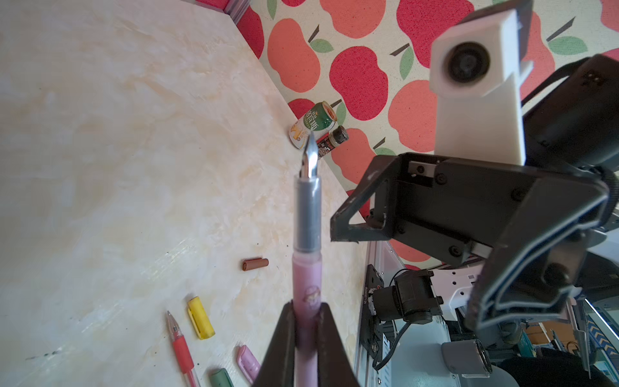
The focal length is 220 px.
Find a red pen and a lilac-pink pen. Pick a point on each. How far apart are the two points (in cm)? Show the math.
Red pen: at (183, 356), depth ≈ 20.5 cm
Lilac-pink pen: at (306, 257), depth ≈ 8.0 cm
Gap across the image ≈ 17.0 cm
Depth gap = 20.5 - 8.0 = 12.5 cm
Total distance = √(gap across the image² + depth gap²) = √(17.0² + 12.5²) = 21.1 cm
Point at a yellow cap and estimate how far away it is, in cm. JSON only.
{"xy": [203, 327], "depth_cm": 22.6}
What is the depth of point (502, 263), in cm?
8.5
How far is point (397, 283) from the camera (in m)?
0.468
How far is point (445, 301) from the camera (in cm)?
40.1
